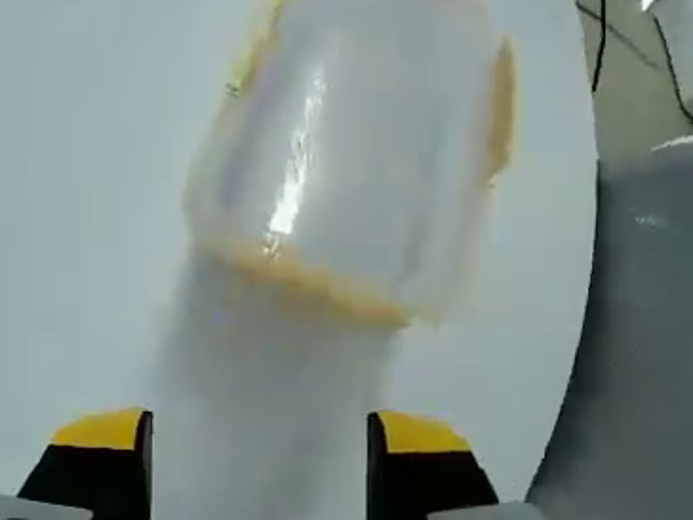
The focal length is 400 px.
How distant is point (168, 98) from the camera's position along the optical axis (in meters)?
0.202

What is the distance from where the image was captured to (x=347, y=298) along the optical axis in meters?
0.210

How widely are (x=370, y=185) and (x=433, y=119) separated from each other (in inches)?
2.50

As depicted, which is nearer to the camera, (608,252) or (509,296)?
(509,296)

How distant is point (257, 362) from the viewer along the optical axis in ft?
0.644

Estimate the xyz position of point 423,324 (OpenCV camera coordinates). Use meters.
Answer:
(0.043, 0.036, 0.218)

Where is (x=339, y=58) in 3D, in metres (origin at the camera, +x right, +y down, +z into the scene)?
(0.000, -0.124, 0.229)

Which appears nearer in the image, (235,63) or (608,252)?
(235,63)

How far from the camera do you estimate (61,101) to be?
187mm

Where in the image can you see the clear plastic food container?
[356, 128]

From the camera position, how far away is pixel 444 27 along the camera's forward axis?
0.251 m

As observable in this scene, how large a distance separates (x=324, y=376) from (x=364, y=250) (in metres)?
0.069

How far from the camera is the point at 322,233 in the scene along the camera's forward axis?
0.694 ft

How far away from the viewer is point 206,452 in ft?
0.604

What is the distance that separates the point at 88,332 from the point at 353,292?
14.2 cm

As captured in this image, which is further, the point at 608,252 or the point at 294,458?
the point at 608,252

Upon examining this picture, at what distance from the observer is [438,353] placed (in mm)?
218

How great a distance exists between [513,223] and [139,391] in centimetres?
23.6
